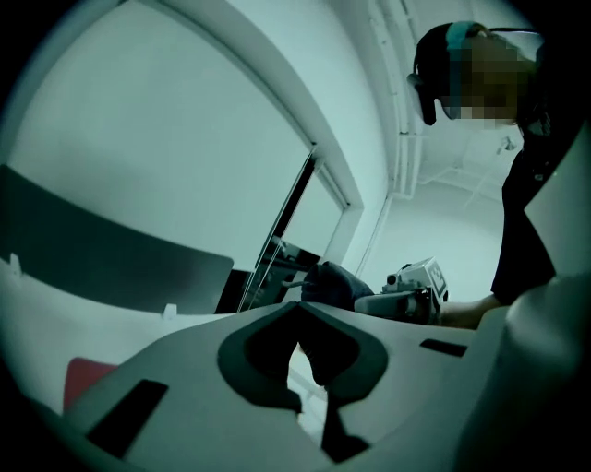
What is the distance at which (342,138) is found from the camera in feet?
2.440

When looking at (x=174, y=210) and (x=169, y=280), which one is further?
(x=174, y=210)

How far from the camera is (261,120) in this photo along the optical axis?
1.725ft

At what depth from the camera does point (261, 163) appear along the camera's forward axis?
1.994 feet

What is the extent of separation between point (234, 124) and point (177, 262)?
1.791 ft

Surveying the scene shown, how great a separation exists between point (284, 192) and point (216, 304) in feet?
2.081

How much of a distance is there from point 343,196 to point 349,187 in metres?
0.165

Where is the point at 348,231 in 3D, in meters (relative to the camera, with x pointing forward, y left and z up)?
(1.327, -0.519, 0.035)

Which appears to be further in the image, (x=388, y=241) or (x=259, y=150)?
(x=388, y=241)

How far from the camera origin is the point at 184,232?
45.8 centimetres

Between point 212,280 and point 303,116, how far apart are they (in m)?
0.896

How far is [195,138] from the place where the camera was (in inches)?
14.71

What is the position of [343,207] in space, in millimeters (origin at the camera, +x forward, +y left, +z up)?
(1382, -495, 285)

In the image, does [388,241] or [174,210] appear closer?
[174,210]

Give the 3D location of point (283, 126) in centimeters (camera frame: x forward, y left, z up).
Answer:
(61.2, 6.7, 56.3)

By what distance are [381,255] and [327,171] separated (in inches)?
70.34

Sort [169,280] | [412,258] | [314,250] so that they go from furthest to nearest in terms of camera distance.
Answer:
[412,258], [314,250], [169,280]

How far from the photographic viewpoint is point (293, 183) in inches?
31.14

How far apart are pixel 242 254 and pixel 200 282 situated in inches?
12.78

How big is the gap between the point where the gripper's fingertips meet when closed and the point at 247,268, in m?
0.693

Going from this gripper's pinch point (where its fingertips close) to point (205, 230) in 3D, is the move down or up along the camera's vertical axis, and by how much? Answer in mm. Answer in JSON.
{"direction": "up", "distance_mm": 76}

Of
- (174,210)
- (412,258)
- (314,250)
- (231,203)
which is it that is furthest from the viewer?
(412,258)

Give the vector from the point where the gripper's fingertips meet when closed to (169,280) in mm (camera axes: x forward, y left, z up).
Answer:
(186, 356, -72)

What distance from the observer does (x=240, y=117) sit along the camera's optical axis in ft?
1.494

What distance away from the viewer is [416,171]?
5.262 ft

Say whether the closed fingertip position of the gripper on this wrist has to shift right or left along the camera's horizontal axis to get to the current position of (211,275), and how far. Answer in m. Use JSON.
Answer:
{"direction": "left", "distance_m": 0.268}

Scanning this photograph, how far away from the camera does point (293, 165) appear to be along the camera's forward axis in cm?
74.7
